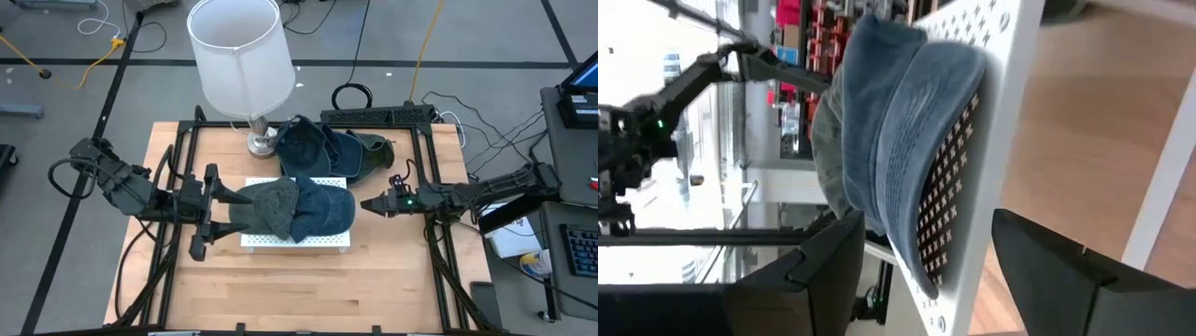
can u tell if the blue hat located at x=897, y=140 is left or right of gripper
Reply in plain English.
The blue hat located at x=897, y=140 is positioned to the gripper's left.
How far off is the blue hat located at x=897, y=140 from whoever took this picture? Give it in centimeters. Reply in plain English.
The range from the camera to the blue hat located at x=897, y=140 is 16.1 cm.
